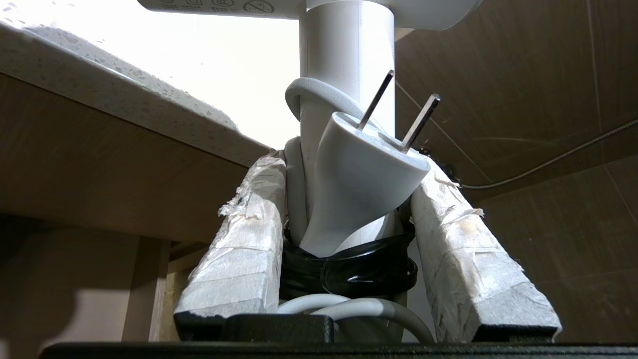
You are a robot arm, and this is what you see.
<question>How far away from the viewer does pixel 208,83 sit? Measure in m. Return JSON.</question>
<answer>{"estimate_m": 0.258}</answer>
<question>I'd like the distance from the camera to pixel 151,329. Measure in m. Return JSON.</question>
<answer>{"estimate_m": 0.592}</answer>
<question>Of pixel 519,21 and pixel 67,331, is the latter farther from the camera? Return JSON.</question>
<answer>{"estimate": true}</answer>
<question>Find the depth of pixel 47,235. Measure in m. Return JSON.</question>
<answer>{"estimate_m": 0.599}</answer>
